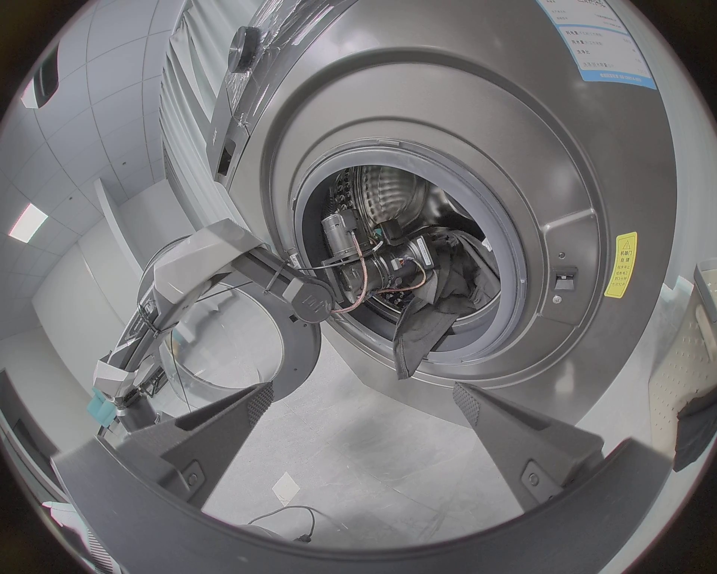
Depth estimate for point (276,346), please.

0.395 meters

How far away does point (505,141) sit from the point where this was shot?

0.086 meters

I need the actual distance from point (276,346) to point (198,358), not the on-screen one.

0.207 meters

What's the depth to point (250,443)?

0.603 meters

